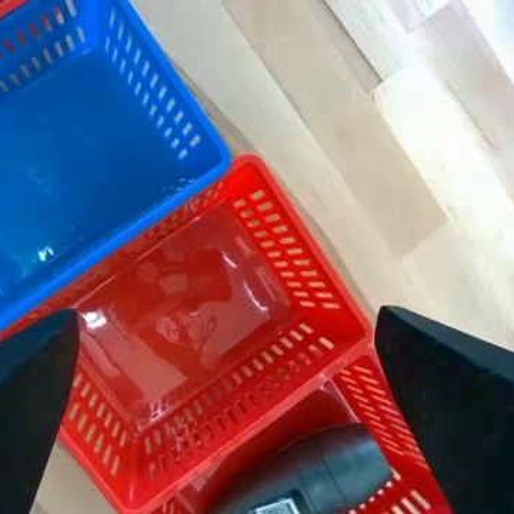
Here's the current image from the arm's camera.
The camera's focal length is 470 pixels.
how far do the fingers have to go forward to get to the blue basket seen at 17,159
0.165 metres
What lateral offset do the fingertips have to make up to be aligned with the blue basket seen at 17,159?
0.109 metres to the left
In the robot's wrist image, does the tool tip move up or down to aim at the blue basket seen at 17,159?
Up
